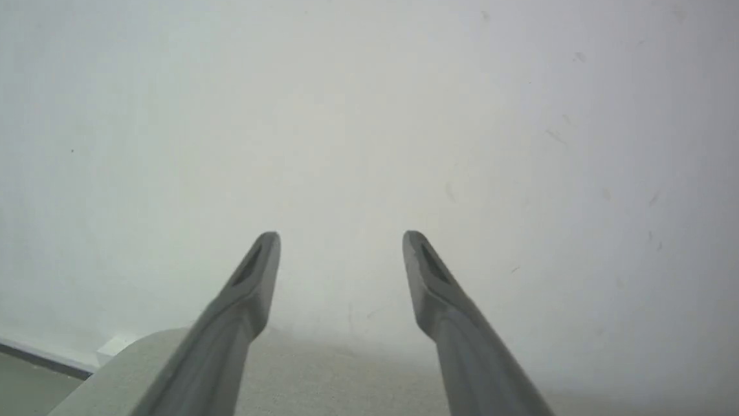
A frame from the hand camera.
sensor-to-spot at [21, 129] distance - 0.509 meters
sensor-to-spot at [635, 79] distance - 0.381 meters
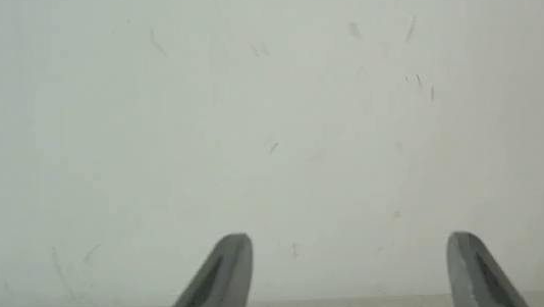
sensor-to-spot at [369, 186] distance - 0.588 meters
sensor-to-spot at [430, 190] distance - 0.593 meters
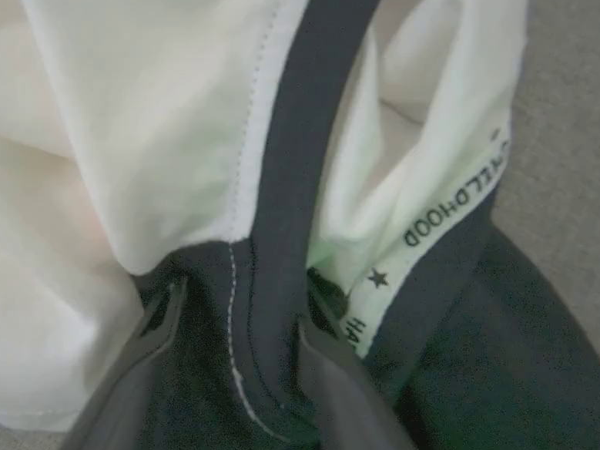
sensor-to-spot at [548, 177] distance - 0.136 meters
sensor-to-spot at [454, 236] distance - 0.108 meters
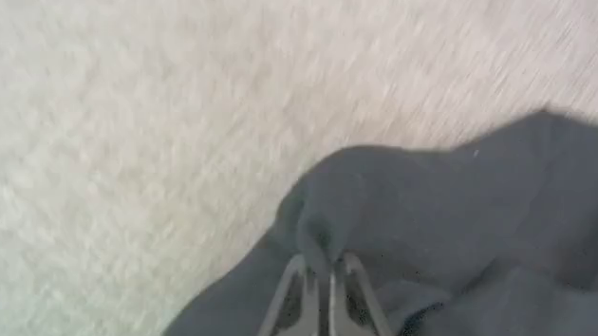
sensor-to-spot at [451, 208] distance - 0.136 meters
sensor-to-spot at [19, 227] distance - 0.146 meters
